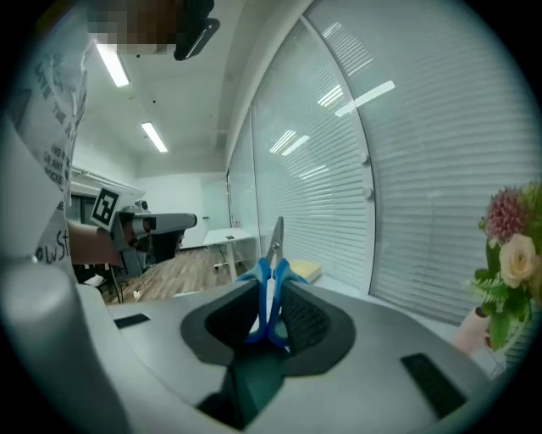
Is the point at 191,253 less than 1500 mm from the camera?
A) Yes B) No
B
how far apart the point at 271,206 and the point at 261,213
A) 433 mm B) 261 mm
B
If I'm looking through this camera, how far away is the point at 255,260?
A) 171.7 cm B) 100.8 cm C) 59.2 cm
A
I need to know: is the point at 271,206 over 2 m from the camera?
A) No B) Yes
A
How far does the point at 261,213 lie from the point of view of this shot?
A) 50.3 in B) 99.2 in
A
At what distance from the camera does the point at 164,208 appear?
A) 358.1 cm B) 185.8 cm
A
